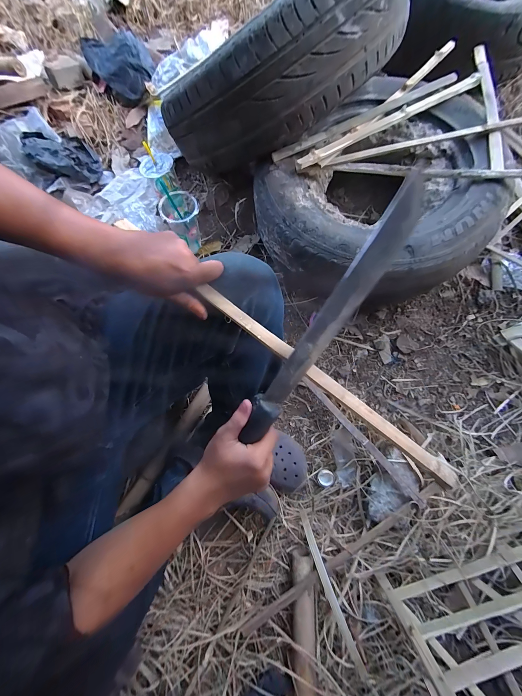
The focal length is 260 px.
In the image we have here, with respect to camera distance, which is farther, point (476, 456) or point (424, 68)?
point (424, 68)

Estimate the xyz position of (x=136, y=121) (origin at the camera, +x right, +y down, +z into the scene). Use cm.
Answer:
(-46.1, -84.0, 94.6)

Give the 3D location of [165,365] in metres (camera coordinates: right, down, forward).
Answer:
(-0.143, 0.026, 0.383)

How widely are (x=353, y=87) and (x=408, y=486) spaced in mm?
832

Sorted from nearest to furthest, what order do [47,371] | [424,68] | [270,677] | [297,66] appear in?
[47,371] < [297,66] < [270,677] < [424,68]

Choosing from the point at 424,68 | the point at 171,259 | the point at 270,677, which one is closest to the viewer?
the point at 171,259

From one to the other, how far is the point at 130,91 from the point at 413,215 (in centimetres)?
121.5

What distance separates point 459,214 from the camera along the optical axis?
1.751 ft

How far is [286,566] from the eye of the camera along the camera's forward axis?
581 mm

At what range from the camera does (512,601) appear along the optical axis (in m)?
0.44

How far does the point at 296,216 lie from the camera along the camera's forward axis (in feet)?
1.80

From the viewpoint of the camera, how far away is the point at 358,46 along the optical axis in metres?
0.48

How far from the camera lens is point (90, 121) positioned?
933 millimetres

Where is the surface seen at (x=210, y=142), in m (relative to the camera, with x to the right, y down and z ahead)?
(-0.118, -0.481, 0.597)

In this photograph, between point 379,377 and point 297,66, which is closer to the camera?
point 297,66

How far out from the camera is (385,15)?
47.8 cm

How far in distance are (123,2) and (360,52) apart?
107.9 cm

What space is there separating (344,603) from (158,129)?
4.907 feet

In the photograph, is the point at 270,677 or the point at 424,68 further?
the point at 424,68

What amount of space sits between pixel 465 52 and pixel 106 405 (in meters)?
1.33

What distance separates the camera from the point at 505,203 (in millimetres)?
547

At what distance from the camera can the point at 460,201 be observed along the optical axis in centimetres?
55.5

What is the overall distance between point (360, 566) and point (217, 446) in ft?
1.64
